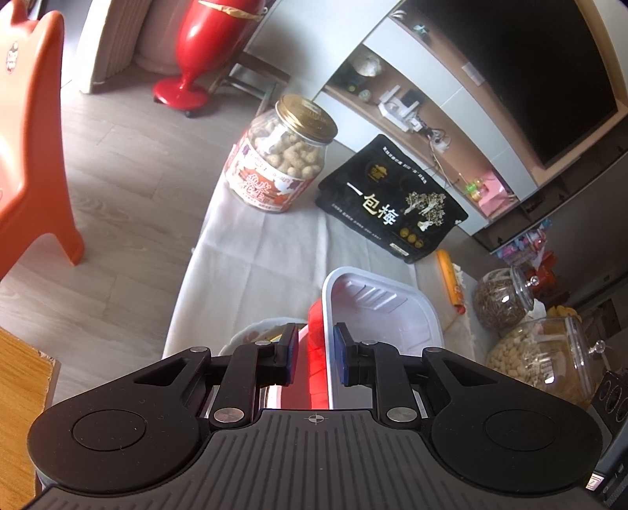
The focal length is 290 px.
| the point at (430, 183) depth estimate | 17.8 inches |
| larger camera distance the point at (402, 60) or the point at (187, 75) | the point at (402, 60) |
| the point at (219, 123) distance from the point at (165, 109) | 9.8 inches |
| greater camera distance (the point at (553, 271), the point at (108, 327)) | the point at (553, 271) |
